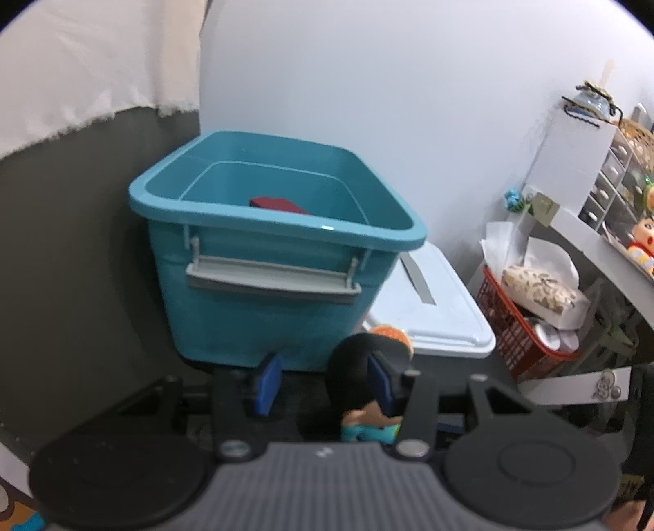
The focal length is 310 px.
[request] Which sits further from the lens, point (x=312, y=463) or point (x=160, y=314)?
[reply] point (x=160, y=314)
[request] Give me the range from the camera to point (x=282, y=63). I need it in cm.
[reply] Its depth is about 36.2 centimeters.
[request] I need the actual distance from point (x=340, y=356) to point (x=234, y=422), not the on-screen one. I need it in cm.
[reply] My estimate is 12.1 centimeters.
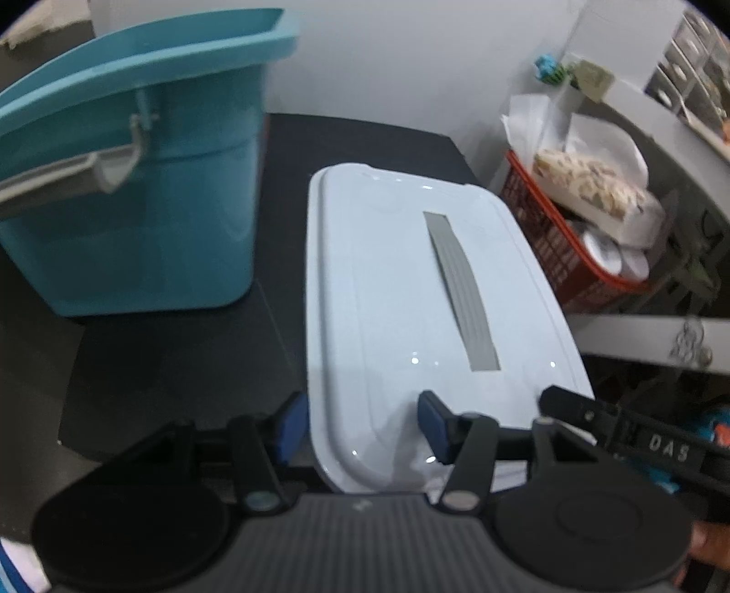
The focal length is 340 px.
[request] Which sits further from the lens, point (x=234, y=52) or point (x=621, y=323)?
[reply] point (x=621, y=323)
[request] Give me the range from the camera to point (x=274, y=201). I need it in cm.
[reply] Its depth is about 26.0 centimeters.
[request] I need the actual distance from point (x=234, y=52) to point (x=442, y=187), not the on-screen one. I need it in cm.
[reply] My estimate is 23.6 centimeters.
